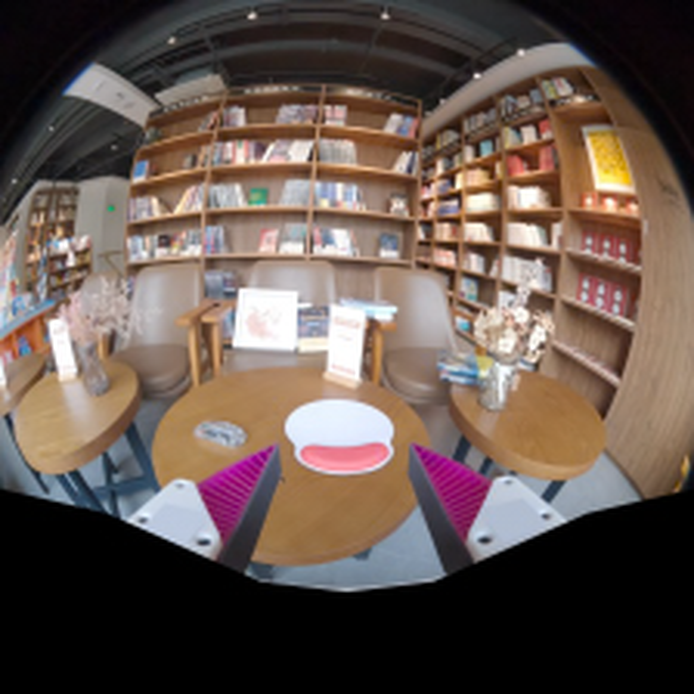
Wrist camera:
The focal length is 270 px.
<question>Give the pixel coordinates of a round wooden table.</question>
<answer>(311, 512)</answer>
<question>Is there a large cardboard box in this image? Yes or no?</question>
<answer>no</answer>
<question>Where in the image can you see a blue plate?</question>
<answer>I can't tell, because I don't see any blue plate.</answer>
